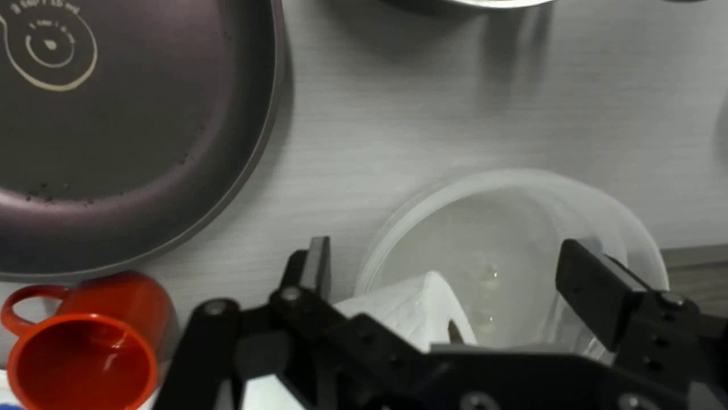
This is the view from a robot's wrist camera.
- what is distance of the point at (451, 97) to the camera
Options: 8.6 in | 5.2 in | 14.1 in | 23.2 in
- 14.1 in
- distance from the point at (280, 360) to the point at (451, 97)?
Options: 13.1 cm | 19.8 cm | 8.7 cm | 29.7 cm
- 29.7 cm
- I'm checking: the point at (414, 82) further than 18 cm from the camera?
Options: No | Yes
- Yes
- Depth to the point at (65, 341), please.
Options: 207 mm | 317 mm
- 317 mm
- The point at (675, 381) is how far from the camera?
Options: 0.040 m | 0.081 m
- 0.081 m
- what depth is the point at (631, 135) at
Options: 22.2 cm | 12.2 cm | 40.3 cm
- 40.3 cm
